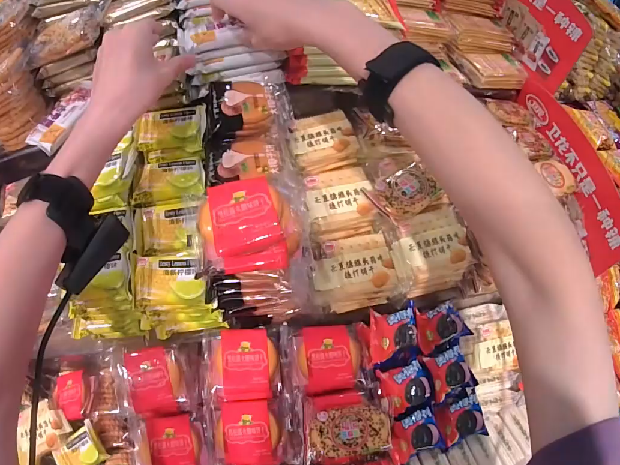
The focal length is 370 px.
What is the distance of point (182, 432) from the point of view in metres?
0.325

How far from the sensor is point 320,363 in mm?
372

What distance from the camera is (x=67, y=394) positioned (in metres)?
0.352

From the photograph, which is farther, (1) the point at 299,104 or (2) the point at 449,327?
(1) the point at 299,104

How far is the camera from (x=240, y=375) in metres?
0.359

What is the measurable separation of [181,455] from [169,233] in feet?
0.757

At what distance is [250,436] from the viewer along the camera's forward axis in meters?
0.333

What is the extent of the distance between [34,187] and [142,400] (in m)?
0.251

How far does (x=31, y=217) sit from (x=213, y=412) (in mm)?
268

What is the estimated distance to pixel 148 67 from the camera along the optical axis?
0.861ft

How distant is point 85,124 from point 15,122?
21.5 cm

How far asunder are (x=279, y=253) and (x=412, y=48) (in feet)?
0.593

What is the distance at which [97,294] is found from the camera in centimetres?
29.9

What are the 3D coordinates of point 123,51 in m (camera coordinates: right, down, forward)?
(-0.143, -0.154, 0.249)

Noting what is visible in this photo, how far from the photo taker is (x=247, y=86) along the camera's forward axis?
0.378 metres

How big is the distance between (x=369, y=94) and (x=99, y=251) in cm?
22.7

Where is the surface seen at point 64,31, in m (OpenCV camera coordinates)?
(-0.264, -0.246, 0.311)

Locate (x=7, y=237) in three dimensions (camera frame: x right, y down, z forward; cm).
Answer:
(-18.6, -0.3, 17.5)

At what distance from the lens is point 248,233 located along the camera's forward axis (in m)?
0.266
